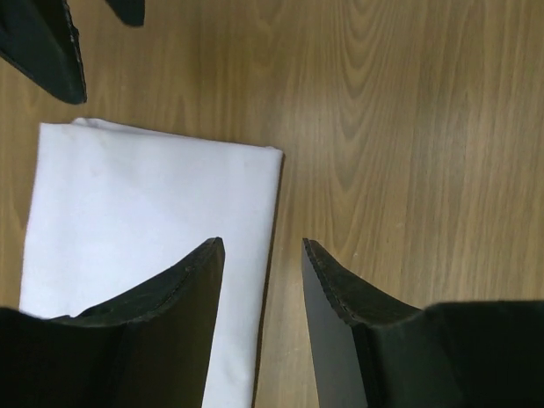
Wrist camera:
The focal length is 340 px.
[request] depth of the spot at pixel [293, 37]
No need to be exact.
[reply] 25 centimetres
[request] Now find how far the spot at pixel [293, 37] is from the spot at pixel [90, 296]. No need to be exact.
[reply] 25 centimetres
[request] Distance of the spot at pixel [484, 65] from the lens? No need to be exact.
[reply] 22 centimetres
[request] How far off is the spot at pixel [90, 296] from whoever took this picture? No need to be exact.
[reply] 27 centimetres
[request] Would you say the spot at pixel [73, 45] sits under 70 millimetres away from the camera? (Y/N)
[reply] N
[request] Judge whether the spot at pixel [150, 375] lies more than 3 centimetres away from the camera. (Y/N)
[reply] Y
